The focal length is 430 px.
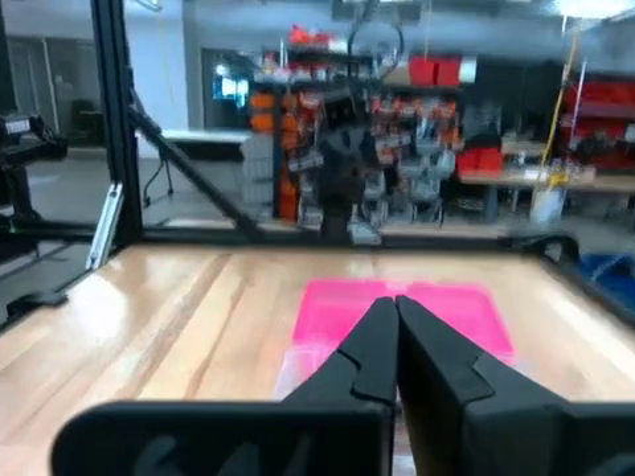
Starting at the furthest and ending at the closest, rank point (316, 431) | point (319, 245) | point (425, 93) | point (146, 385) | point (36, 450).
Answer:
point (425, 93)
point (319, 245)
point (146, 385)
point (36, 450)
point (316, 431)

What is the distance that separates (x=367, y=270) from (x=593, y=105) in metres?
3.438

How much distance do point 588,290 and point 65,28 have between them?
15.308ft

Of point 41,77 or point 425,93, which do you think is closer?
point 425,93

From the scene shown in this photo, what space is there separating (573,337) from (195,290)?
0.459 meters

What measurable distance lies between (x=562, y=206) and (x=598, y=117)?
2.439 ft

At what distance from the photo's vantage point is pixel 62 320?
48.0cm

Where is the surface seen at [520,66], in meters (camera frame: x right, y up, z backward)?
(1.599, 1.349, -3.248)

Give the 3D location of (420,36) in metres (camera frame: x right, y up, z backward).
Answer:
(0.912, 1.788, -3.735)

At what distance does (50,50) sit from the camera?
399.8cm

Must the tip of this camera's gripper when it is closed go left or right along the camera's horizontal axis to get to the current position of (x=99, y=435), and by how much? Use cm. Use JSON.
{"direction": "left", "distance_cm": 3.7}

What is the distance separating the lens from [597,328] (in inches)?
19.08

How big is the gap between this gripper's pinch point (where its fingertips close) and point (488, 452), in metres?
0.059

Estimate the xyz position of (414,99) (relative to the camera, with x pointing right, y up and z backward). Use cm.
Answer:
(47.5, 67.2, -205.5)

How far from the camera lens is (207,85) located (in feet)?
13.254

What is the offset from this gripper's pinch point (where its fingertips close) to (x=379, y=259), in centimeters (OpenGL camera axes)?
(8.0, -1.6, -57.4)

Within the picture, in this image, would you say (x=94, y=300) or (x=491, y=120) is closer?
(x=94, y=300)

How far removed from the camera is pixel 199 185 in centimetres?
70.3

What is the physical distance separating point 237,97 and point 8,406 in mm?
3968

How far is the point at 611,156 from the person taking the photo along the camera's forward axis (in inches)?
109.34

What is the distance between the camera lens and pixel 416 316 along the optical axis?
0.090 meters

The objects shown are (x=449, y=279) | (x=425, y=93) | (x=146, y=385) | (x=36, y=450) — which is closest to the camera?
(x=36, y=450)

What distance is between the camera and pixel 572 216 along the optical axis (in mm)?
3482

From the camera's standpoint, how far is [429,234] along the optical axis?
769 millimetres

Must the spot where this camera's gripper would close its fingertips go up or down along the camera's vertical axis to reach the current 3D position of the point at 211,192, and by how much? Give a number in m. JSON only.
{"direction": "up", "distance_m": 0.092}

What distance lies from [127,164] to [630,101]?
12.424 feet

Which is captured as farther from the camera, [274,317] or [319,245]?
[319,245]
